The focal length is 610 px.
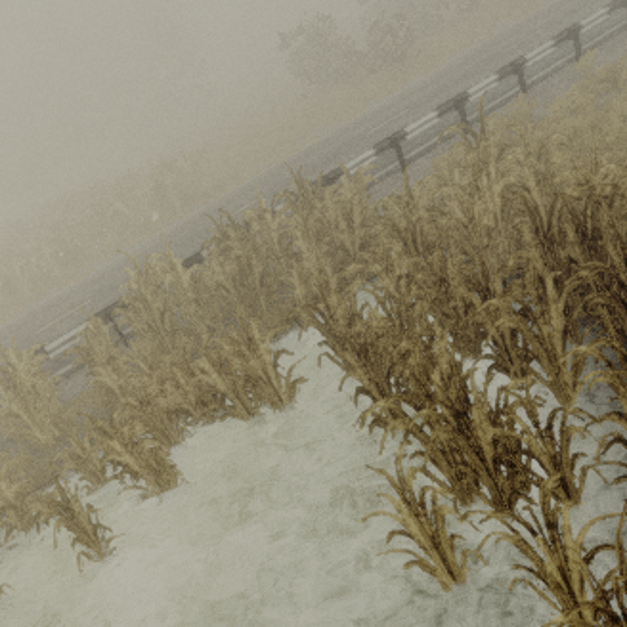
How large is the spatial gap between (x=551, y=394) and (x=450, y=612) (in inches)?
117

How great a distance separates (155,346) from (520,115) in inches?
387

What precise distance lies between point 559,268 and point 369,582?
4.08 metres

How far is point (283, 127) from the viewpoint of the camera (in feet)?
95.2

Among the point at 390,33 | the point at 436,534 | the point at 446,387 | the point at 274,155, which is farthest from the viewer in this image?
the point at 390,33

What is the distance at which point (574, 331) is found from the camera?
797cm

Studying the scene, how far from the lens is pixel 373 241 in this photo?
12050 mm

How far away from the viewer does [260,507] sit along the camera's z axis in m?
7.79

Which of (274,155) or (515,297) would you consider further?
(274,155)

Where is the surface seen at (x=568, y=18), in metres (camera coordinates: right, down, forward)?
(7.96, -9.32, 23.15)

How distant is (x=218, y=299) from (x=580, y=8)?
18692mm

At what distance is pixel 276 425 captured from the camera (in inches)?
367

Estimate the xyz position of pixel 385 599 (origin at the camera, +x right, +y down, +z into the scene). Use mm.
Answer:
(688, 2801, 5830)

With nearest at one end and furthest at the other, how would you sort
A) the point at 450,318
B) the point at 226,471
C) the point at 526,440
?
the point at 526,440 → the point at 450,318 → the point at 226,471

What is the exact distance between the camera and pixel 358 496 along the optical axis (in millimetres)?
7243

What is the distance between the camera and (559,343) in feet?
22.1

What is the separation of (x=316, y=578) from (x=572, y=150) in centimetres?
957

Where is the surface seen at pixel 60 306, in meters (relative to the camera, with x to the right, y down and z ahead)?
(-7.41, -0.20, 17.10)

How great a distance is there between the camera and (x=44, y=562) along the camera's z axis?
8.42 m

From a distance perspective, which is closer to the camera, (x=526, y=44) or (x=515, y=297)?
(x=515, y=297)

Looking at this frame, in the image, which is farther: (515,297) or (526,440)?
(515,297)

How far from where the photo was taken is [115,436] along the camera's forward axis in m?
7.75
